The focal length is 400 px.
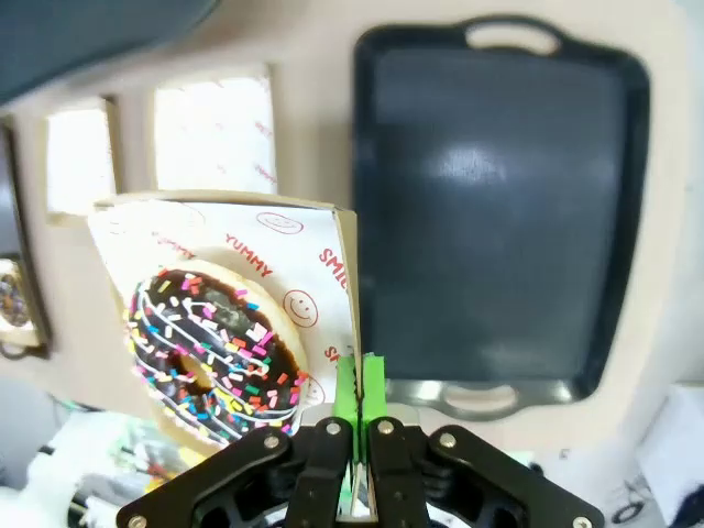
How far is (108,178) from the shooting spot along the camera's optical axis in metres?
0.402

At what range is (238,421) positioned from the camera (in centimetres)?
15.9

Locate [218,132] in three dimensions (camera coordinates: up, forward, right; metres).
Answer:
(0.141, 0.367, -0.135)

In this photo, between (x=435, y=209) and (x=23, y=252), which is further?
(x=23, y=252)

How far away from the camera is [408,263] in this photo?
39.1cm

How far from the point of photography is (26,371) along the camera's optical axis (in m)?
0.561

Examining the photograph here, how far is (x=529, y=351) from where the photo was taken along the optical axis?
16.19 inches

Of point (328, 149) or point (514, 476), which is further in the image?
point (328, 149)

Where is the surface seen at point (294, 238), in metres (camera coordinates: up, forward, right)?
(0.012, 0.134, -0.020)

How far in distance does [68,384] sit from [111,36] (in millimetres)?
552

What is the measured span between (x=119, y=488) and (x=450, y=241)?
1046 mm

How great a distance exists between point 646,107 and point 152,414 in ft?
2.429

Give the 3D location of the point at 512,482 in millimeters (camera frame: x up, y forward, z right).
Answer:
(-48, 78, 37)

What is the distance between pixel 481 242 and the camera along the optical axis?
1.227 feet

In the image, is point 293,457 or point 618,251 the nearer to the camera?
point 293,457

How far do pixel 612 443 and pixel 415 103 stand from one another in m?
1.935

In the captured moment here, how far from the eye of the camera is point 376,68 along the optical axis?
32.7 cm

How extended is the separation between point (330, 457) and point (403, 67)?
33.1cm

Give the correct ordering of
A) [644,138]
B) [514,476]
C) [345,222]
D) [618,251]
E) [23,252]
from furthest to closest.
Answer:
[23,252]
[618,251]
[644,138]
[345,222]
[514,476]

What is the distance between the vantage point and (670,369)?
134.3 cm

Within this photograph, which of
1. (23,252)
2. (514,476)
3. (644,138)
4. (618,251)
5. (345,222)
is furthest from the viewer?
(23,252)

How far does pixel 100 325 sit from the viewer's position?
0.483 m

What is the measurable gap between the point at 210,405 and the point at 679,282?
5.615 feet
